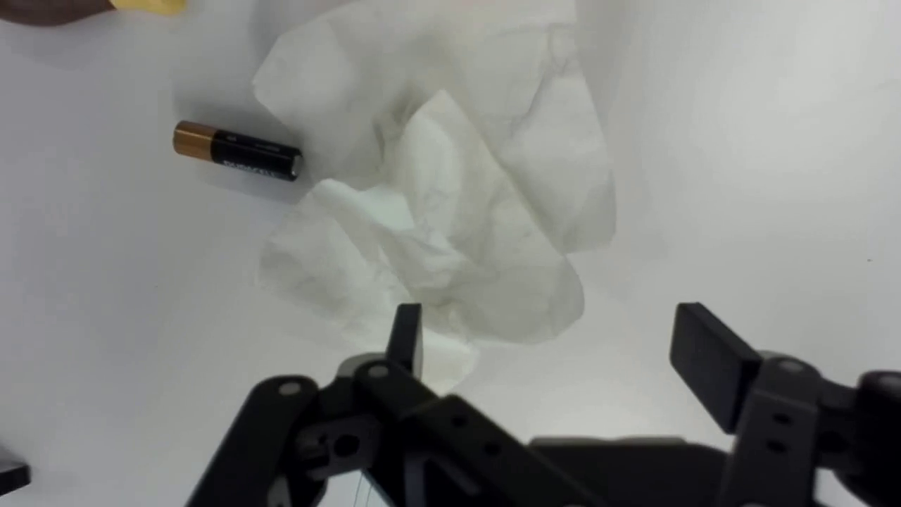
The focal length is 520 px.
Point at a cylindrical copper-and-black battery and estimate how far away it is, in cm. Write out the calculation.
Pixel: (243, 152)
Edges: (173, 135), (301, 167)
Apparent size = √((301 - 173)² + (167 - 135)²) = 132 px
Actual size ≈ 4.9 cm
Depth = focal length × actual size / apparent size = 520 × 4.9 / 132 = 19.3 cm
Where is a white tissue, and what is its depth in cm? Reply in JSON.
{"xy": [451, 168], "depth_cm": 18.2}
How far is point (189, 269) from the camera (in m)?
0.24
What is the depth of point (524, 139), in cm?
19.7
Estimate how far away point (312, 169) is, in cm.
21.4
